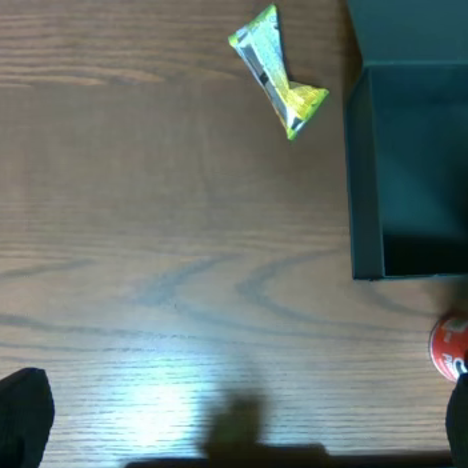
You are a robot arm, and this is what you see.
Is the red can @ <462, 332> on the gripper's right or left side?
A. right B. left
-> A.
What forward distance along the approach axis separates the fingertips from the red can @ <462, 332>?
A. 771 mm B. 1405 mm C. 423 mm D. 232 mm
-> D.
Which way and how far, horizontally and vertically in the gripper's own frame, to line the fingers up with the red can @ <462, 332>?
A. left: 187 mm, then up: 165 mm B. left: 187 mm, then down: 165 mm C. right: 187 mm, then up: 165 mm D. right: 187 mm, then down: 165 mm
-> D.
